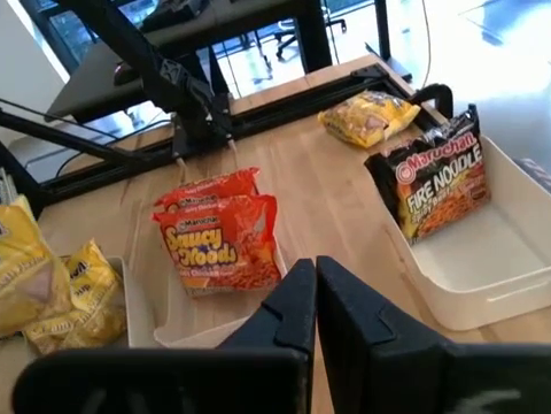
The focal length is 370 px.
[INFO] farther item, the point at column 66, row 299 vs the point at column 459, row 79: the point at column 459, row 79
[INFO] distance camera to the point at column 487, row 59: 238.8 centimeters
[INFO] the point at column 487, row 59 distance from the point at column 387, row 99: 227.0 centimeters
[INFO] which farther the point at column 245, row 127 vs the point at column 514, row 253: the point at column 245, row 127
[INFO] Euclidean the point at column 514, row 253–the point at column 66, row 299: 45.9 centimeters
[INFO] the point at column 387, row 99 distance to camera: 62.1 centimeters
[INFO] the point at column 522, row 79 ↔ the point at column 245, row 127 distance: 211.1 centimeters
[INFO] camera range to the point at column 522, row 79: 211.5 centimeters
